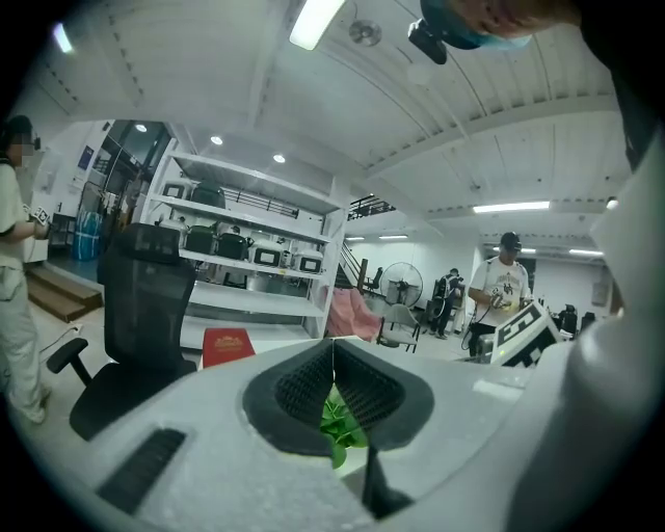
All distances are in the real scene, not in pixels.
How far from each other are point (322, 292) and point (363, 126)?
225.5cm

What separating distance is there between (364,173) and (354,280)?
3.993 metres

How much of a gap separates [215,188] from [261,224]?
59.9cm

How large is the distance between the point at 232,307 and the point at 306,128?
241.5cm

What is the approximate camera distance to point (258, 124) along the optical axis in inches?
64.18

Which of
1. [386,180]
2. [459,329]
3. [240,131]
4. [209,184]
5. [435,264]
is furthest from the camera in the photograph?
[435,264]

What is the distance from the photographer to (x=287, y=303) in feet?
5.862

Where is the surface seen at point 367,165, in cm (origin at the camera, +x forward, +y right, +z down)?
(243.6, 58.9, -168.3)

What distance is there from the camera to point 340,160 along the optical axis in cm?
230.8

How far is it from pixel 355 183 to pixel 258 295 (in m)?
2.385

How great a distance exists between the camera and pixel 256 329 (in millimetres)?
1833

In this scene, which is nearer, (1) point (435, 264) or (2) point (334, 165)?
(2) point (334, 165)

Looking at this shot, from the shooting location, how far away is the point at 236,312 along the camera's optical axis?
1879mm

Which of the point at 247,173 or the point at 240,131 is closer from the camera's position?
the point at 247,173

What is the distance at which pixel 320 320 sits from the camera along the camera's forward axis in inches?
72.07

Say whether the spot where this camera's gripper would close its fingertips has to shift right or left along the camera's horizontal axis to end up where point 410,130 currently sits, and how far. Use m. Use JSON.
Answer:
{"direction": "right", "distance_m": 0.943}

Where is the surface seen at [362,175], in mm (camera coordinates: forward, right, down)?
(2525, 506, -1541)

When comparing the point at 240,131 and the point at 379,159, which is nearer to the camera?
the point at 240,131

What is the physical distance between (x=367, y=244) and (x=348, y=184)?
411.0 cm

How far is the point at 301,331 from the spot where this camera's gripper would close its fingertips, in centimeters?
226.7

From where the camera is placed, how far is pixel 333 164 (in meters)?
2.286

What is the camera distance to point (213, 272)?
2.688 meters

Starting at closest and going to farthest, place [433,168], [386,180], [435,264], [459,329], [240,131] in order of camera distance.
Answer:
[240,131]
[433,168]
[386,180]
[459,329]
[435,264]

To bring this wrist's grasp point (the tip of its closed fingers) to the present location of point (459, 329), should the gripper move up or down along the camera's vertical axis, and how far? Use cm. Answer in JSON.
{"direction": "down", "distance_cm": 177.0}

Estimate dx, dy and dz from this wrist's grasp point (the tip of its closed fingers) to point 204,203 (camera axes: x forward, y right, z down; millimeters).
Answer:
(1055, -1207, -608)

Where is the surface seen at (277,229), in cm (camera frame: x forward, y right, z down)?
(148.8, -54.7, -33.3)

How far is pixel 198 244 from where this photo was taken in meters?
1.211
